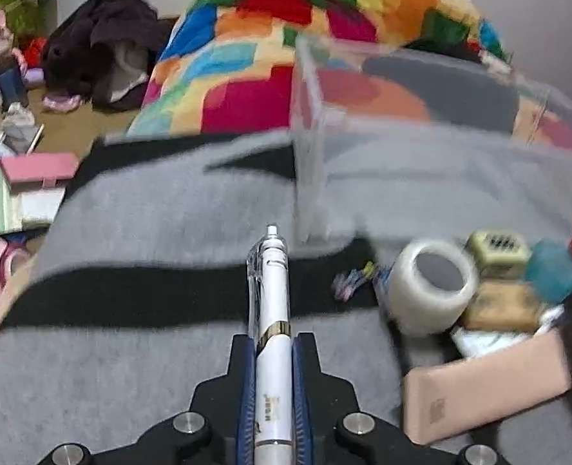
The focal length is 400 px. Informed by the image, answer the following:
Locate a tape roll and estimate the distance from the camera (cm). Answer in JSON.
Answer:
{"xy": [431, 286], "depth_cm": 16.5}

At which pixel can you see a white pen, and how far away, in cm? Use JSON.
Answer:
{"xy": [271, 392], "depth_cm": 10.0}

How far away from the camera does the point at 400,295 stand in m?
0.16

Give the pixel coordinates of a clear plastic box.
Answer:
[437,153]

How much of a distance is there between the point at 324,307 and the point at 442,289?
0.182 ft

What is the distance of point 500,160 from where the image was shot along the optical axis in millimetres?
190

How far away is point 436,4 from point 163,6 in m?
1.23

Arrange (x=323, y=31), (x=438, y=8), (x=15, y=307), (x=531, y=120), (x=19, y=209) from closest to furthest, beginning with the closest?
(x=15, y=307) < (x=531, y=120) < (x=19, y=209) < (x=323, y=31) < (x=438, y=8)

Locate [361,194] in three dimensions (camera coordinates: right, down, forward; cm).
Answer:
(4.0, -2.0, 20.6)

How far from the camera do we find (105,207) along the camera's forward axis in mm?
227

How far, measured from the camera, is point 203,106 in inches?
18.05

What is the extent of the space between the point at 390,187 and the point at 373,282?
0.05 meters

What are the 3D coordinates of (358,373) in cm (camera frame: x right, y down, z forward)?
(3.1, 5.9, 15.8)

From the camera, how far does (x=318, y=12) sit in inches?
29.01

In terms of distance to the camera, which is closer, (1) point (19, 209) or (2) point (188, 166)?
(2) point (188, 166)

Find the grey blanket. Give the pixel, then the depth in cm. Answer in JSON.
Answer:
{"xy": [147, 366], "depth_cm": 14.8}

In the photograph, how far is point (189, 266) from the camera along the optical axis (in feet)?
0.63

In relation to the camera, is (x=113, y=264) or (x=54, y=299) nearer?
(x=54, y=299)

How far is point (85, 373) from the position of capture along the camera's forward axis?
0.14 metres

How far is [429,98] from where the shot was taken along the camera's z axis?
32.0cm

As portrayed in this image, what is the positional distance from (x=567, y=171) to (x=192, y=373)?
23.2 centimetres
